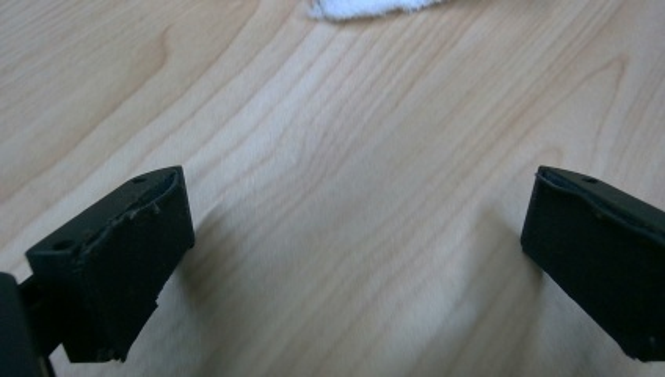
Operator: What's the camera's distance to the point at (286, 38)?
(A) 12 cm
(B) 9 cm
Robot: A
Operator: Find out if the point at (33, 277) is farther than 3 cm from the camera
(A) No
(B) Yes
Robot: B
Operator: What is the true 3D distance from the point at (25, 239) to the point at (33, 277)?
(A) 21 cm
(B) 11 cm
(C) 39 cm
(D) 6 cm
Robot: D
Operator: What's the camera depth reading for the point at (251, 54)?
(A) 12 cm
(B) 5 cm
(C) 20 cm
(D) 7 cm
Robot: A
